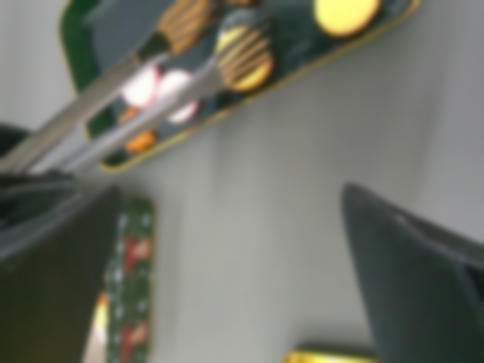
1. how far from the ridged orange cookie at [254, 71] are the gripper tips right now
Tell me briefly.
The ridged orange cookie at [254, 71] sits 136 mm from the gripper's fingertips.
